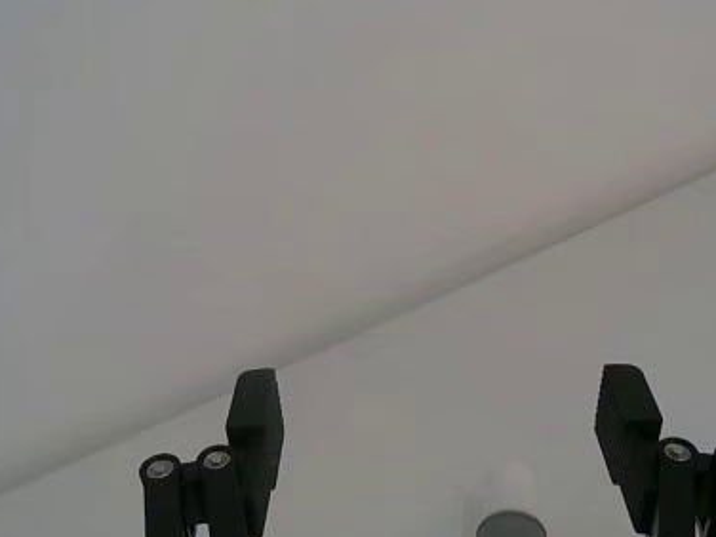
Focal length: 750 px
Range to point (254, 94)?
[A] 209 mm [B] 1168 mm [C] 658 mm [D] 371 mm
D
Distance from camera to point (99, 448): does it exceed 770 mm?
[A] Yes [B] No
B
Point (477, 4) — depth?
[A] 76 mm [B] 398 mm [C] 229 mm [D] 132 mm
B
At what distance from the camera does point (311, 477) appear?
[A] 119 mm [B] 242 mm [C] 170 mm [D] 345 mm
D
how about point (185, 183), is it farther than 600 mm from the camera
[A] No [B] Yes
A
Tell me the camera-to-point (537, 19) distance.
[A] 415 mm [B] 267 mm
A
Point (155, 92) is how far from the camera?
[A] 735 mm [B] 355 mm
B
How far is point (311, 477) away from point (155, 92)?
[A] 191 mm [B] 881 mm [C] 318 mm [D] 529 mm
A
